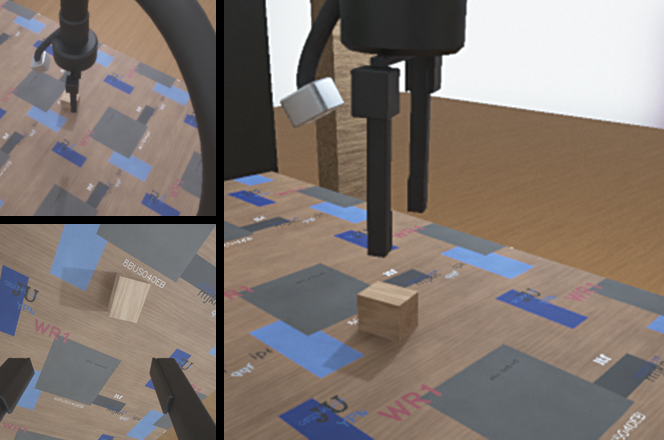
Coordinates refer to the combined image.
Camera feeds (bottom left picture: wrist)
Q: Of the surface at (77, 373) and the surface at (19, 320), which one is farther from the camera?
A: surface at (77, 373)
Q: Of the surface at (205, 323) and the block at (127, 297), which sits deeper in the scene?
A: surface at (205, 323)
Q: distance from camera to the surface at (131, 299) in cm? No need to be exact. Digits only.
A: 15
Q: From this vantage point, how far off is the surface at (20, 248) in cm? No need to be exact. Digits only.
A: 16
Q: The surface at (76, 314) or the surface at (62, 248): which one is nearer the camera?
A: surface at (62, 248)
Q: For the log: distance between the surface at (205, 323) and the block at (127, 297) in cm? No need to be exact. Digits only.
A: 13
Q: The surface at (77, 373) from the surface at (62, 248), distance in cm? No need to be exact. Digits only.
A: 17
